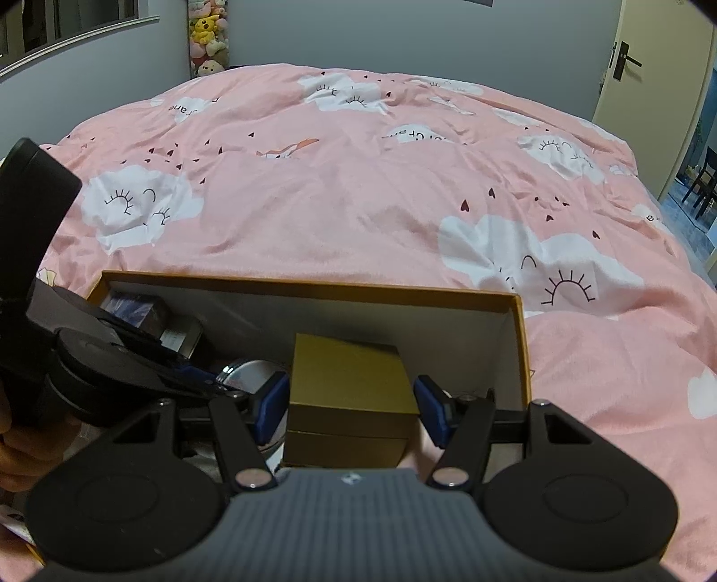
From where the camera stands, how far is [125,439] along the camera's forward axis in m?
0.07

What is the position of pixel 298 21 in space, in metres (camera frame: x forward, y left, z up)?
(1.475, 0.322, 1.689)

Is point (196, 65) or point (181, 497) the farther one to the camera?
point (196, 65)

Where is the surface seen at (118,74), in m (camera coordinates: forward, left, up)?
(1.157, 1.264, 1.237)

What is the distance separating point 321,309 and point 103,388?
0.412 feet

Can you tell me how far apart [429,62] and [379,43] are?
1.006ft

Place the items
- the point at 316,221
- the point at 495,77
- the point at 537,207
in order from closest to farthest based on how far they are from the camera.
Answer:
the point at 316,221 → the point at 537,207 → the point at 495,77

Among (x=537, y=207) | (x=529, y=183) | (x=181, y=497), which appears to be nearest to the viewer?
(x=181, y=497)

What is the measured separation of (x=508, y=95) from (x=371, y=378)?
49.69 inches

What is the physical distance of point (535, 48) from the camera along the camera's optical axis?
1.27 meters

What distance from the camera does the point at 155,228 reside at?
0.40 meters

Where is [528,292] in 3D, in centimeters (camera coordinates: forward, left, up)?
(32.2, -18.6, 1.1)

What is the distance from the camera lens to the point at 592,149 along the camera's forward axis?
76.4 cm

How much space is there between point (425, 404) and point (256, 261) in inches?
8.63

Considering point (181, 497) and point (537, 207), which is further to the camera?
point (537, 207)

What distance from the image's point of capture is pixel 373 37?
1491 millimetres

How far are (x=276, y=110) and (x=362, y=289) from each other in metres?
0.66

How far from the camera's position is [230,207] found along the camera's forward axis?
0.35 metres

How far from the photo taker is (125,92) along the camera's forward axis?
1274mm

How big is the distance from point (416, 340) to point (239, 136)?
552 millimetres

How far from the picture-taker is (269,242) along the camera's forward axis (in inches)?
12.23

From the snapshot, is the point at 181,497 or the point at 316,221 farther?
the point at 316,221

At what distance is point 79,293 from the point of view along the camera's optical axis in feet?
0.97
